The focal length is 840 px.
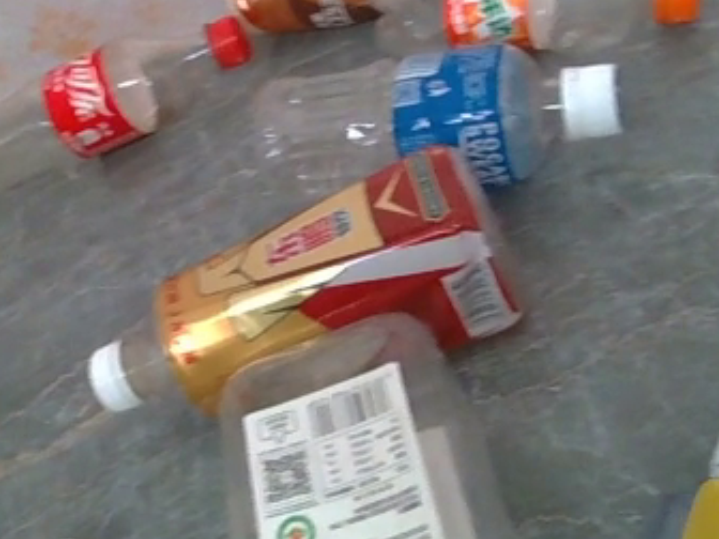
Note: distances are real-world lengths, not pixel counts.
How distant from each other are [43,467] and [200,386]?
12.3 centimetres

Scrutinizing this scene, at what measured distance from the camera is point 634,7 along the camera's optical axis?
399mm

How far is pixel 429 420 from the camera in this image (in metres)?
0.282

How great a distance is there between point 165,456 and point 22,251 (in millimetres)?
205

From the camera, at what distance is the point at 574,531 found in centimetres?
29.8

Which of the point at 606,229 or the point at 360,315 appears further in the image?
the point at 606,229

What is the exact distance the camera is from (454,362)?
351mm

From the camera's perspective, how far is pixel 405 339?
303mm

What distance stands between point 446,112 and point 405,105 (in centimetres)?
1.9

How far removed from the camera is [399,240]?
0.311 metres

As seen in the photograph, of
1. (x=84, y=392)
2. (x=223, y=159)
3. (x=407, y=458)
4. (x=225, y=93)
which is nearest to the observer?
(x=407, y=458)

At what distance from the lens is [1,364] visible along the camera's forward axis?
45.6 cm

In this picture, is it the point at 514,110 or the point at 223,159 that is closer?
the point at 514,110

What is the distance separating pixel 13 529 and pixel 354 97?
0.841 feet

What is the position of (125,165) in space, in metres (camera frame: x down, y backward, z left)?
(-0.066, -0.519, 0.150)

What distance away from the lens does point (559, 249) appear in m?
0.364

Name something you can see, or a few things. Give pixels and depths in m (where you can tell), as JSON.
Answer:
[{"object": "red-and-gold bottle", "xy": [322, 276], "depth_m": 0.318}, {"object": "clear white-labelled bottle", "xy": [366, 522]}]

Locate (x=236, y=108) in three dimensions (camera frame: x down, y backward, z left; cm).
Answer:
(-10.0, -50.8, 7.6)
